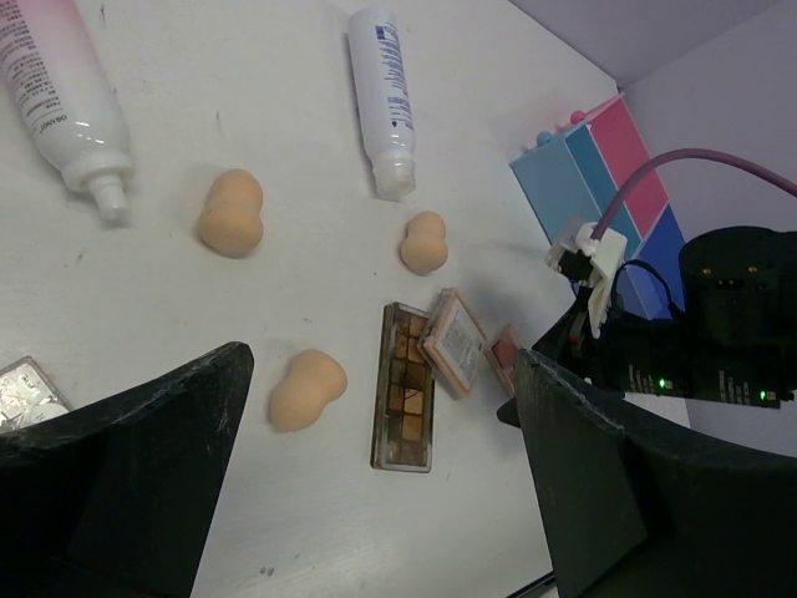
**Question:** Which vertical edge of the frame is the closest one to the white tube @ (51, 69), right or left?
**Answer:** Left

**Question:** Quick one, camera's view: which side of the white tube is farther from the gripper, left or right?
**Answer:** Left

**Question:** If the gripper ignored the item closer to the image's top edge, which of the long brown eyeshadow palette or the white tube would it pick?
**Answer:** The long brown eyeshadow palette

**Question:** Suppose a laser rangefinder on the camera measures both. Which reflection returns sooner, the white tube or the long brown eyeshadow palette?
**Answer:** The white tube

